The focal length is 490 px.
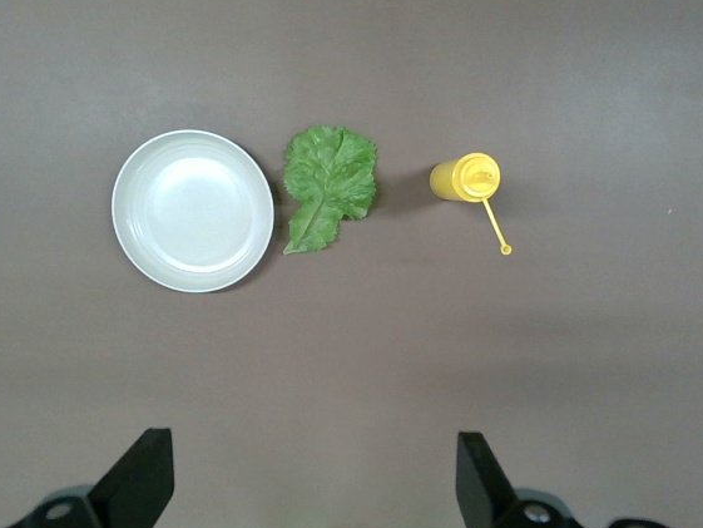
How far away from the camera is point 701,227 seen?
2.029 feet

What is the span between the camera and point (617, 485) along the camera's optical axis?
26.55 inches

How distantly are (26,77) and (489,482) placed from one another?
70.3 centimetres

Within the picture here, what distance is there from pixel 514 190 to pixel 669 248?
0.22 meters

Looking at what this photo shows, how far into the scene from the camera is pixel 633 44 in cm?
58.4

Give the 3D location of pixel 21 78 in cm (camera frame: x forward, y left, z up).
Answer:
(59.2, 40.6, 22.9)

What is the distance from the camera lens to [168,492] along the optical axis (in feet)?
0.49

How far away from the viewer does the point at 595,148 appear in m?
0.60

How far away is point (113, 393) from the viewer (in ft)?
2.15

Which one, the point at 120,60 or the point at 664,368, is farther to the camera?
the point at 664,368

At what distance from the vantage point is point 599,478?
2.206 ft

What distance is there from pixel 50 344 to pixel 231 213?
12.04 inches

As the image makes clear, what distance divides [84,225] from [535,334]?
60.5cm

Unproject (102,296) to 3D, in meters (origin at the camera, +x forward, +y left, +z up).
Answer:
(0.634, 0.328, -0.043)

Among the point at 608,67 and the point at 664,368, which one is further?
the point at 664,368

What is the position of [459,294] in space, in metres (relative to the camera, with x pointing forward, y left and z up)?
(0.633, -0.140, -0.039)

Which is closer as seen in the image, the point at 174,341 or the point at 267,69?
the point at 267,69

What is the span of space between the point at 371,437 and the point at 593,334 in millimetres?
328

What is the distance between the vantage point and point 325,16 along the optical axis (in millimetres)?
581

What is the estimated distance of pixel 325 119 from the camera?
1.974ft

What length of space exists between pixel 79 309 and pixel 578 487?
726mm
